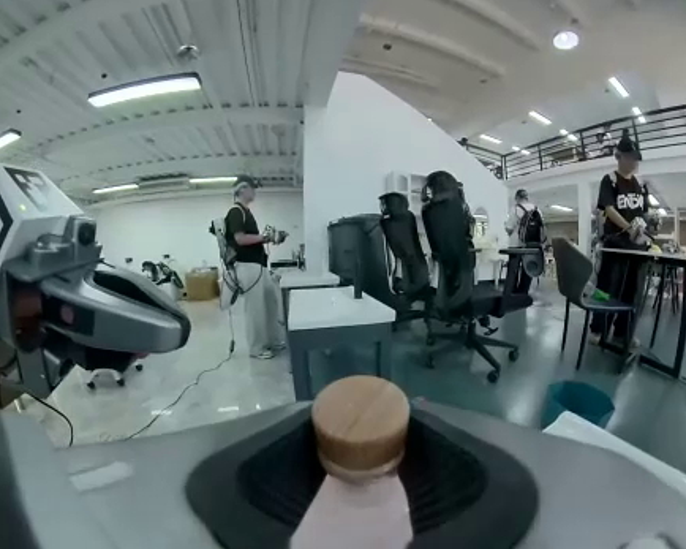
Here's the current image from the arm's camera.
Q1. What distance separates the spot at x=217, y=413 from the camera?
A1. 1349 millimeters

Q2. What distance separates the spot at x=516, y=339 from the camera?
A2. 1599 millimeters

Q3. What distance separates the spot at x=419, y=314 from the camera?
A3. 1981 millimeters

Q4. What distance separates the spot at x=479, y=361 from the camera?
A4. 1343 millimeters

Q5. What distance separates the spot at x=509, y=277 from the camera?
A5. 1060 millimeters

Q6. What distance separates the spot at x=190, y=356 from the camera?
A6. 2167 millimeters

